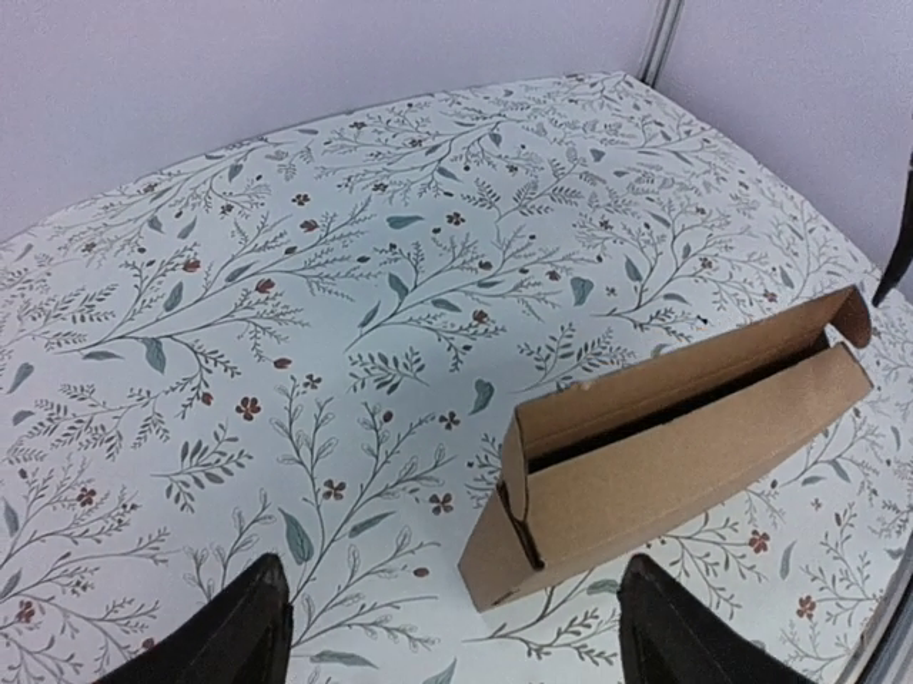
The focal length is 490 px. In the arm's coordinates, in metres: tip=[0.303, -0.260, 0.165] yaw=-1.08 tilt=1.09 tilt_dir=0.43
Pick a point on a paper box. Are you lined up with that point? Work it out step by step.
Paper box: pixel (671, 441)
Spot straight below the gripper: (420, 628)
Gap right in the picture ≈ 0.080 m
Gap up in the picture ≈ 0.052 m
Picture right, in the arm's axes = (cos(yaw), sin(yaw)) = (cos(-1.08), sin(-1.08)) = (0.471, -0.882)
Picture up, in the arm's axes = (-sin(yaw), cos(yaw)) = (0.882, 0.471)
Move = gap right × picture right + gap up × picture up = 0.080 × (0.471, -0.882) + 0.052 × (0.882, 0.471) = (0.084, -0.046) m
New position = tip + move = (0.303, -0.260) + (0.084, -0.046) = (0.387, -0.306) m
Length of the move = √(0.084² + (-0.046)²) = 0.096 m
Lined up (within 0.02 m)? 0.096 ≥ 0.02, so no
